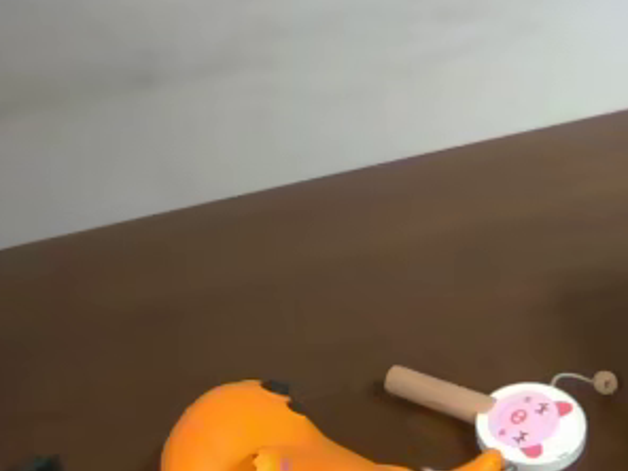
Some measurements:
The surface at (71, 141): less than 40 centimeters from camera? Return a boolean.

false

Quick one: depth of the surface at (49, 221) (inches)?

25.9 inches, roughly.

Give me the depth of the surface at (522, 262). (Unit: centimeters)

That's 43.3 centimeters.

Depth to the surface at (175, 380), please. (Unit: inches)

Estimated at 16.7 inches.

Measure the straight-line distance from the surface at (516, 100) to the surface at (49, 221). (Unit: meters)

Straight line: 0.433 meters.

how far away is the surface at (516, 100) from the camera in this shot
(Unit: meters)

Depth: 0.596 meters.

